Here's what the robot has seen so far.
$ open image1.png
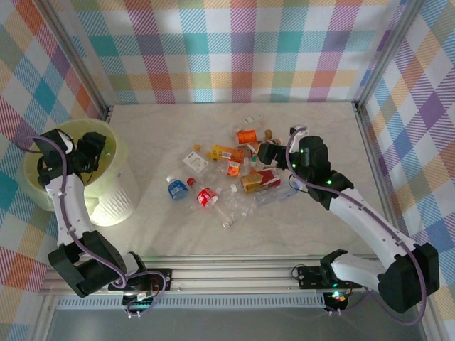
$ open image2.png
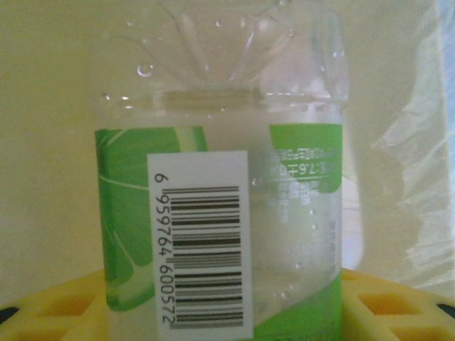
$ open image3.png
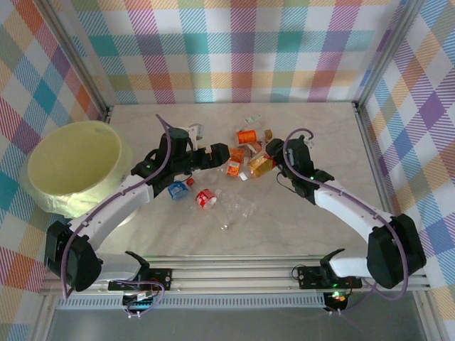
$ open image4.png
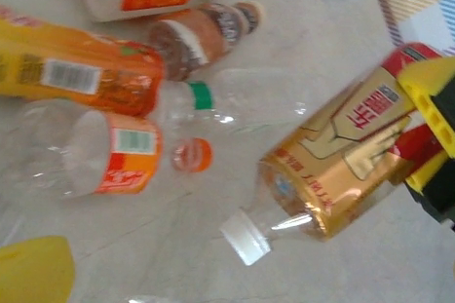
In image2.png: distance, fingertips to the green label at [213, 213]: 1.8 in
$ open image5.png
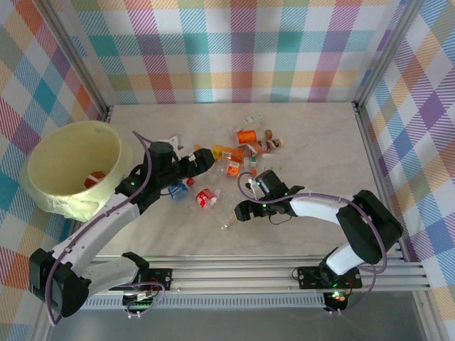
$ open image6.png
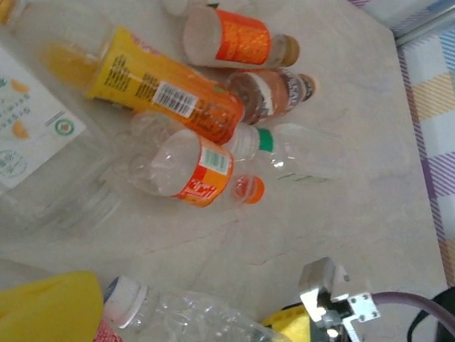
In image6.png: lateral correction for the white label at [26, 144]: left: 6.0 in
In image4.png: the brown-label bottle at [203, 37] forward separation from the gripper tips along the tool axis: 10.1 in
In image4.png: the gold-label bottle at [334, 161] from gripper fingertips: 5.3 in
